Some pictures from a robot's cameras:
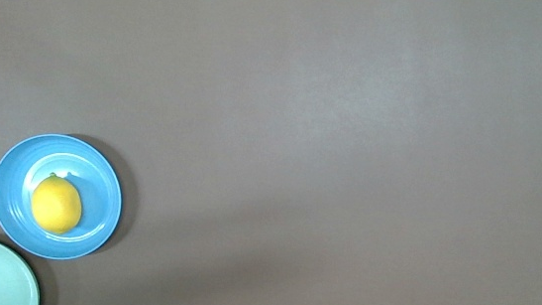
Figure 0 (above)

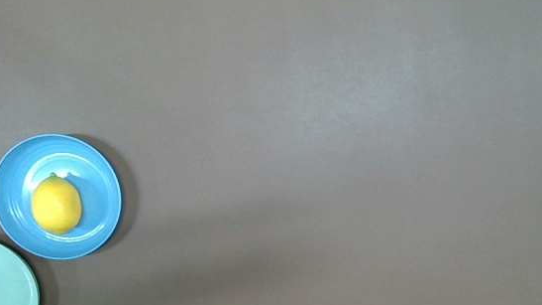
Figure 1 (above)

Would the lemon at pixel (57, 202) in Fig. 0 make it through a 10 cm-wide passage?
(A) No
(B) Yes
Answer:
B
